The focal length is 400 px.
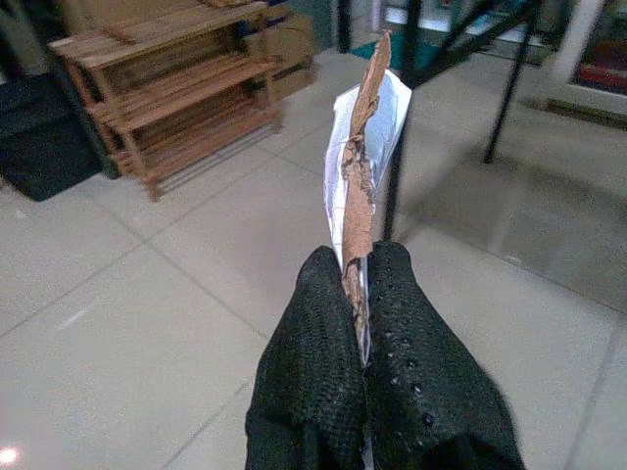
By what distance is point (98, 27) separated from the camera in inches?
42.98

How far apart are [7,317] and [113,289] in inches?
9.77

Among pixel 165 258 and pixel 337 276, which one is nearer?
pixel 337 276

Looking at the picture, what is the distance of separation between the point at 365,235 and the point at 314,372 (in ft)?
0.11

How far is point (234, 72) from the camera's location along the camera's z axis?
128.0cm

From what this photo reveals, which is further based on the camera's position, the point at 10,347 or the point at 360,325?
the point at 10,347

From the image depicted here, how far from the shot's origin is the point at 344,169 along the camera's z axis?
3.76 inches

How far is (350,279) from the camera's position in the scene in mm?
77

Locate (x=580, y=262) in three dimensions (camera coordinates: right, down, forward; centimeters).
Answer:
(64.3, 6.3, 97.7)

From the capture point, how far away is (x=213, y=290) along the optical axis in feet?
3.17

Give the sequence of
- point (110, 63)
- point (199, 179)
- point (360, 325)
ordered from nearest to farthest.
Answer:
point (360, 325) → point (110, 63) → point (199, 179)

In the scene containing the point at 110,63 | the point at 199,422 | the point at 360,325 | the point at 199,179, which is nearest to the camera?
the point at 360,325

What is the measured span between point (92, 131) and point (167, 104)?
10.54 inches

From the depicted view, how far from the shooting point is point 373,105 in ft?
0.33

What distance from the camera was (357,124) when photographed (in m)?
0.10

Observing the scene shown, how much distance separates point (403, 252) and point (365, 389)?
0.03 m

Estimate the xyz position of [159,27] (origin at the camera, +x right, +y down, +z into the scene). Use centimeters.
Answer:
(-44.6, -58.1, 109.0)

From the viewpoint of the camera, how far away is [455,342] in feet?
0.21

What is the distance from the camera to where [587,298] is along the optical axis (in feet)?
2.99

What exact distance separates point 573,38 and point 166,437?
1602mm

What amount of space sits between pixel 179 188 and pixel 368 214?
4.073ft

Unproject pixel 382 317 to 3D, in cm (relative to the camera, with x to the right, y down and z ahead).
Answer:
(1.1, 1.4, 6.7)

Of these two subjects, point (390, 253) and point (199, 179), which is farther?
point (199, 179)
